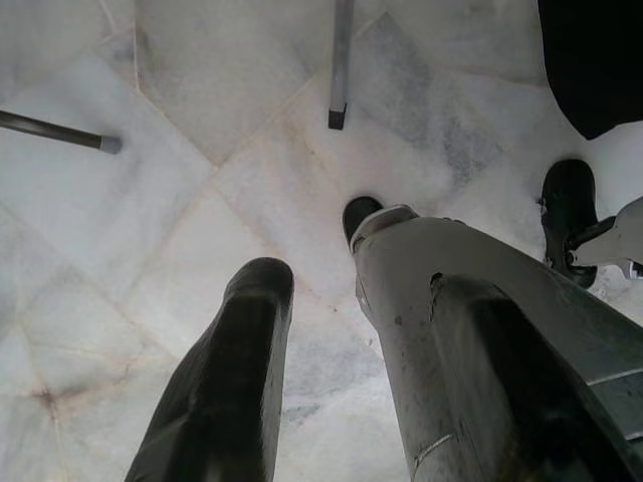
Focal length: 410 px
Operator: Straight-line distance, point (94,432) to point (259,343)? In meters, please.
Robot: 0.844 meters
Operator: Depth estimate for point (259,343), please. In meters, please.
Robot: 0.064 meters
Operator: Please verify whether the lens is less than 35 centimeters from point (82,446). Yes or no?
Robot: no
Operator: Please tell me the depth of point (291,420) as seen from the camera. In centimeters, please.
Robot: 69.6 centimeters
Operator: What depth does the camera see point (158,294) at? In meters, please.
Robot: 0.675 meters
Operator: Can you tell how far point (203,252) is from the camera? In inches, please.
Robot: 25.9 inches
